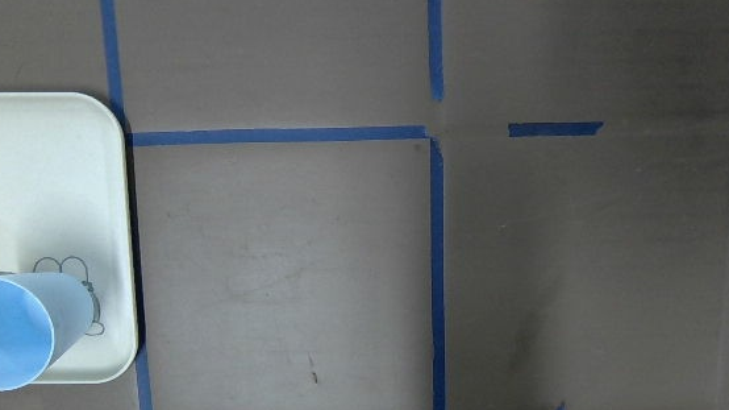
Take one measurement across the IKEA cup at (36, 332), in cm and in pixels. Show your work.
Physical size ≈ 7.3 cm
Endpoints: (36, 273), (36, 379)
Apparent size = 379 - 273 = 106 px
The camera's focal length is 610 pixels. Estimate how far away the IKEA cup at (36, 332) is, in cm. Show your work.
Distance = focal length * physical size / apparent size = 610 * 7.3 / 106 = 42.0 cm
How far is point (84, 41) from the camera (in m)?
0.446
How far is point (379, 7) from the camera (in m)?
0.452
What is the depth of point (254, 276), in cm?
48.2
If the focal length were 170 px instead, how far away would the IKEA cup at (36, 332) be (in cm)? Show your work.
Distance = focal length * physical size / apparent size = 170 * 7.3 / 106 = 11.7 cm
